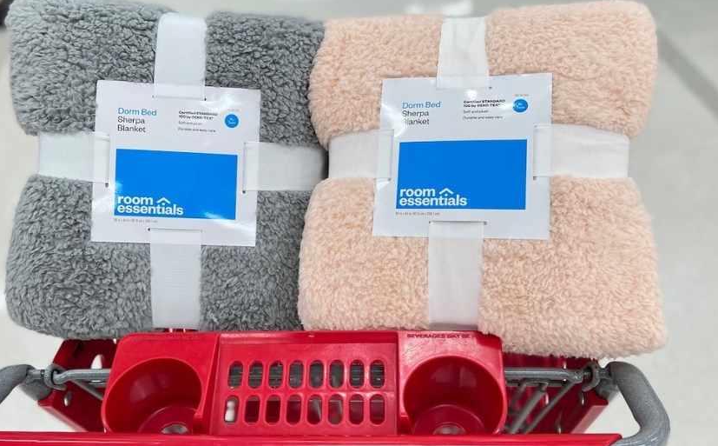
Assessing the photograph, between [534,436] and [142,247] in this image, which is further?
[142,247]

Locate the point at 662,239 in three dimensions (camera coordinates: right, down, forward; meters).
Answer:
(0.53, 0.03, 1.07)

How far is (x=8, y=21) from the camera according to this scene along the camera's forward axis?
511 millimetres

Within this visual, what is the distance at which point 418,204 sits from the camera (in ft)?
1.59

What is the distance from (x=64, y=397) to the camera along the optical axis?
1.65 feet

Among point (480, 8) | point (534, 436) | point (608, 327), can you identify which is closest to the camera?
point (534, 436)

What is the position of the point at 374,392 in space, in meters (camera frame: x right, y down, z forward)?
(0.01, 0.12, 0.43)

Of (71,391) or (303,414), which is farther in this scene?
(71,391)

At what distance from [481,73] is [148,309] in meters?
0.34

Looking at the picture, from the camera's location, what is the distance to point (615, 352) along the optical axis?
0.44 meters

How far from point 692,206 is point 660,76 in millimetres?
361

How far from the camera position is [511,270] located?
18.5 inches

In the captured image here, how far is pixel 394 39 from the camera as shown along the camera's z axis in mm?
511

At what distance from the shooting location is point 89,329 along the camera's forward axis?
0.50 meters

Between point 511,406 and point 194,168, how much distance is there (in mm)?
360

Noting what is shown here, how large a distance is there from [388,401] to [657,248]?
80 cm

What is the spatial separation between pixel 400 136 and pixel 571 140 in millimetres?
133

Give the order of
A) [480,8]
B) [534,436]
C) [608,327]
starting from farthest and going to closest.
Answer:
[480,8]
[608,327]
[534,436]

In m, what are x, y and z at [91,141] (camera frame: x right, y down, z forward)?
(-0.22, -0.07, 0.50)

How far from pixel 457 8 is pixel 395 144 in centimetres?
119

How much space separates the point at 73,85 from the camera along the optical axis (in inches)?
19.8

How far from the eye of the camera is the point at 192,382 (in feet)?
1.57
